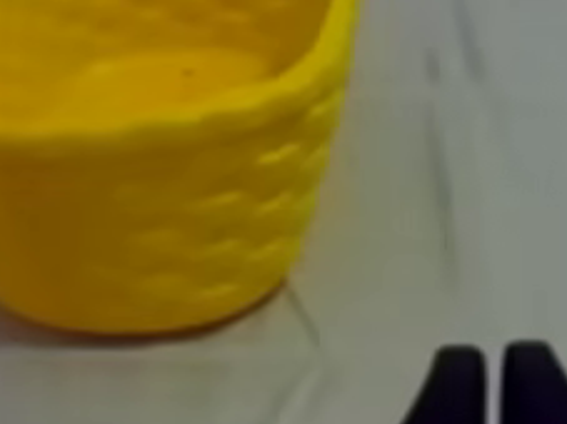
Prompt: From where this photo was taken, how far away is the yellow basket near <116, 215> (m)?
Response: 0.341 m

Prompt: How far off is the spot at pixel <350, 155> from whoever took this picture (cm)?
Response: 48.1 cm

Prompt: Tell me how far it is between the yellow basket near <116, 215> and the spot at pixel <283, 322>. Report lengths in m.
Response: 0.094 m

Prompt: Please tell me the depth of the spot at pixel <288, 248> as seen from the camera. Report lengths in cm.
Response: 38.8 cm

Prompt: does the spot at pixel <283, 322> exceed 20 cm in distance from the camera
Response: yes

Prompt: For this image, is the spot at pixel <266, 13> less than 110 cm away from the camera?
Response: yes

